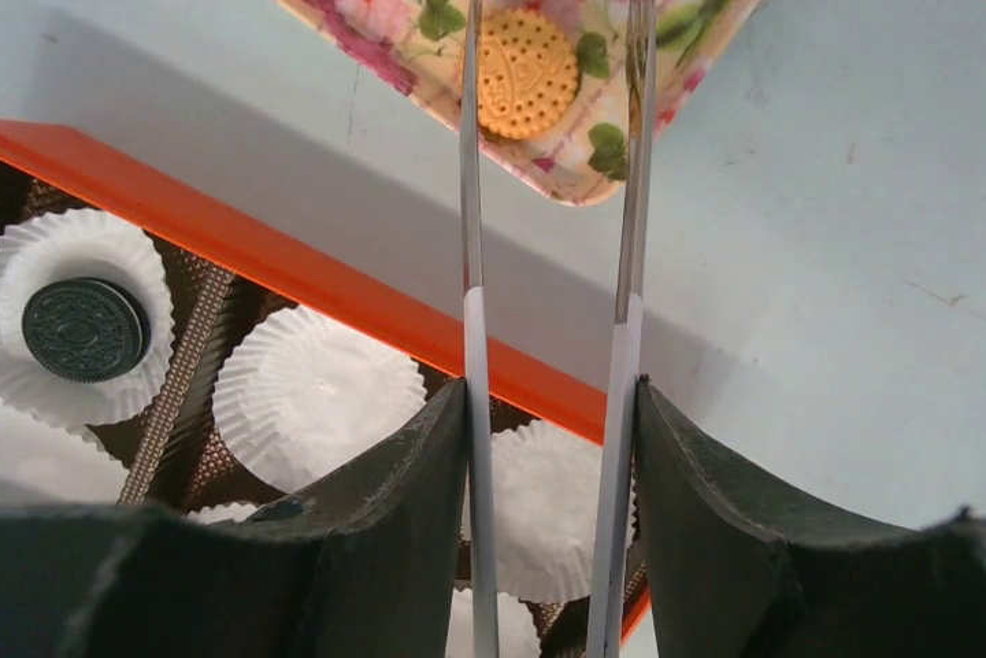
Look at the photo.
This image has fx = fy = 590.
A grasp on the round black cookie seen at (82, 318) requires a jaw opening of about 5 centimeters.
The round black cookie seen at (82, 318) and the floral tray seen at (401, 34) sit about 18 centimeters from each other.
